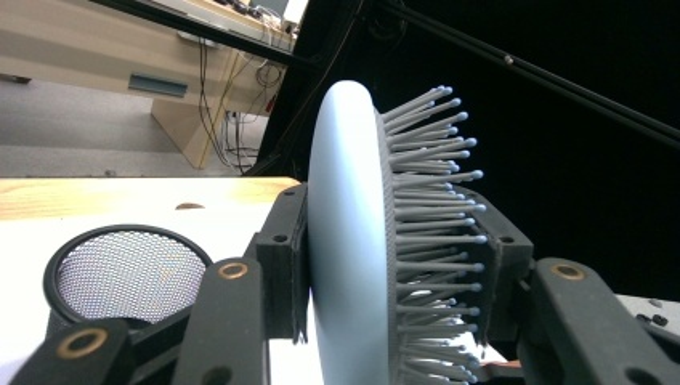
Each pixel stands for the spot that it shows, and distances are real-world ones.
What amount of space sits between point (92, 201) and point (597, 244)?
3.887ft

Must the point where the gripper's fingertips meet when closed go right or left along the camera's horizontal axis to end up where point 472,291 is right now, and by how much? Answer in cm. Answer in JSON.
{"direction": "right", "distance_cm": 2.1}

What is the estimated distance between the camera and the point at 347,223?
0.07 metres

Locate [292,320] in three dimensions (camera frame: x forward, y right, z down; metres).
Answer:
(0.080, -0.011, 0.029)

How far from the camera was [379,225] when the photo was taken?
74mm

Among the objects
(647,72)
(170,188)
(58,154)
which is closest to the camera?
(170,188)

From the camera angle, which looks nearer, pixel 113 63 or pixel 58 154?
pixel 113 63

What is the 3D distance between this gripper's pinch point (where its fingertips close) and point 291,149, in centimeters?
141.2

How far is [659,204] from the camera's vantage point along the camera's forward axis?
35.31 inches

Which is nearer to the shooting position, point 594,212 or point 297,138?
point 594,212

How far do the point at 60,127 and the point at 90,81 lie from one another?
43.3 centimetres

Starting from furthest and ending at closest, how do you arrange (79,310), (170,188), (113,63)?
(113,63), (170,188), (79,310)

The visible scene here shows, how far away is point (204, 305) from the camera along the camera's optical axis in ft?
0.20

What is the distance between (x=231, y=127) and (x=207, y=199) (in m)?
1.33

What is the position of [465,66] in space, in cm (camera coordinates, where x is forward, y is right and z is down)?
(118.4, 42.7, -43.1)

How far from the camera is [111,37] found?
1.14 m

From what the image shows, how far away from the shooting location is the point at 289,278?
0.08 m

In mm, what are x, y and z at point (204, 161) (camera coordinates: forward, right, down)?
(1677, -658, -152)

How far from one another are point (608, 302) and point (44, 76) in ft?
4.91

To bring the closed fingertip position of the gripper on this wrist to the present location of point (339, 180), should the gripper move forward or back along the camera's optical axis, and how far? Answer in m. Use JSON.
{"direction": "back", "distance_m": 0.037}

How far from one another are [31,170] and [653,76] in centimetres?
190.4

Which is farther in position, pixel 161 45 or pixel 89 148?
pixel 89 148

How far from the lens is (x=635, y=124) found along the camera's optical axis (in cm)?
87.5

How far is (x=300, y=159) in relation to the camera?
155.0 cm

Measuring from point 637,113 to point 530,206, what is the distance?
14.17 inches

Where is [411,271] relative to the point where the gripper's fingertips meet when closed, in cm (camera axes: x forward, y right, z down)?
(-3.0, 0.7, 1.2)

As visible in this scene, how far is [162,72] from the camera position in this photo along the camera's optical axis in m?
1.32
